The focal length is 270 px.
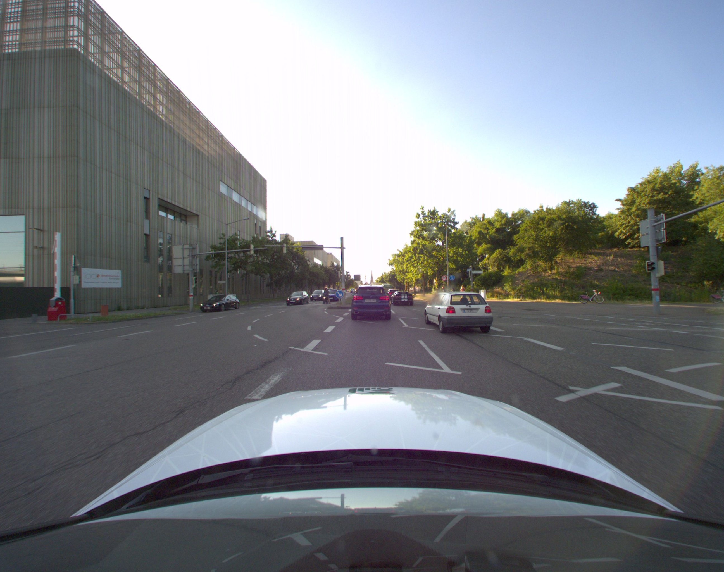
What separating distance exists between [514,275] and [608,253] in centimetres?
1038

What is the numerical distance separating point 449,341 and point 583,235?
104 ft

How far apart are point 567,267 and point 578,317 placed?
2305cm

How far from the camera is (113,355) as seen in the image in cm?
681

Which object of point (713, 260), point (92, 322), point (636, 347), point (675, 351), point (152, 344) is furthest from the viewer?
point (713, 260)

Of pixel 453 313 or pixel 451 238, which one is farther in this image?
pixel 451 238

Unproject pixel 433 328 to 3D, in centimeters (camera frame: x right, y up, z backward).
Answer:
(251, -165, -1029)

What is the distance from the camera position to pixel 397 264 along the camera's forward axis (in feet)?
181

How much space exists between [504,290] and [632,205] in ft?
57.5

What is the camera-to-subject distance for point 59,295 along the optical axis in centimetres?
1705

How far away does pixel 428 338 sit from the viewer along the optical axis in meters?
8.36

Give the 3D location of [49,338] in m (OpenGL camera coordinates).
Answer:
(-12.74, -2.16, -10.86)

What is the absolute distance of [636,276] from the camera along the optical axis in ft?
91.4

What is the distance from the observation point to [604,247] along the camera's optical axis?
3802 centimetres

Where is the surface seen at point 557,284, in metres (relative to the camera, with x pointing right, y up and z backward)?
(19.78, -0.01, -28.19)

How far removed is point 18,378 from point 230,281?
43745 millimetres

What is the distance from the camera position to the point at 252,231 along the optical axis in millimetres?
54640

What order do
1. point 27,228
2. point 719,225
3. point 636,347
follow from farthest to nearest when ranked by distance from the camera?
1. point 27,228
2. point 719,225
3. point 636,347

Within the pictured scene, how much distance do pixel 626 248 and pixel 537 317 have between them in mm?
32254

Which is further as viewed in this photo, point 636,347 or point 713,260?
point 713,260

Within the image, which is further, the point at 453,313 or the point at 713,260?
the point at 713,260

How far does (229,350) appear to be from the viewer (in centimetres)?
716

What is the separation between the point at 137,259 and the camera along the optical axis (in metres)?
27.6
